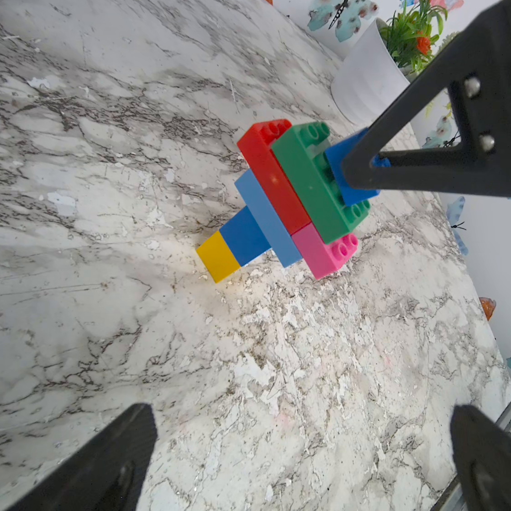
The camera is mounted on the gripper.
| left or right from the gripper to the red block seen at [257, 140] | left |
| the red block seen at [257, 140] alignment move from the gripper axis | left by 22 millimeters and up by 60 millimeters |
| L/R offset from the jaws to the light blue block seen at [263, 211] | left by 21 millimeters |
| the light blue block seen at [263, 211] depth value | 180 millimeters |
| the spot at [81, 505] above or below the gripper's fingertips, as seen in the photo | below |
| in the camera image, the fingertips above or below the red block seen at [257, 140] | below |
